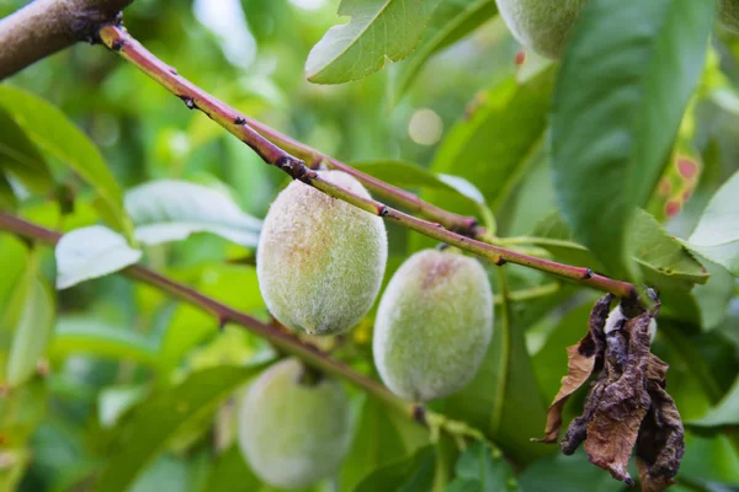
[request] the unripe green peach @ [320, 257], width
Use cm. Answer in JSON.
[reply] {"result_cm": 3.3}
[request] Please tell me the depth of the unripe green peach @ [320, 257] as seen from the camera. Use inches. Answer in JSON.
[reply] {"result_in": 12.3}
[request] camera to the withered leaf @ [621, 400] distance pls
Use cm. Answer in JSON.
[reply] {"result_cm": 29.5}
